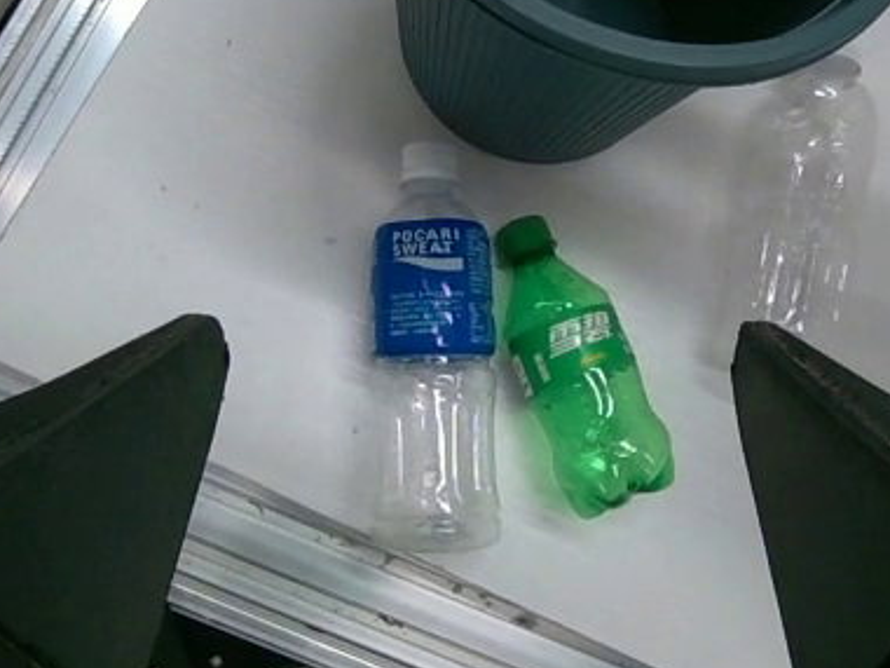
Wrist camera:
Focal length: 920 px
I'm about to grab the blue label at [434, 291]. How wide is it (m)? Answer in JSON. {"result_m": 0.059}
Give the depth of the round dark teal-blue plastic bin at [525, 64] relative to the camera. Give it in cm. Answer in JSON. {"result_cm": 36.1}
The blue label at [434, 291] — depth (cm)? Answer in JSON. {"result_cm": 45.9}
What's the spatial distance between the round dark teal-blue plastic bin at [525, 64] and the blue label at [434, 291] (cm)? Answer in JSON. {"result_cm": 14.3}
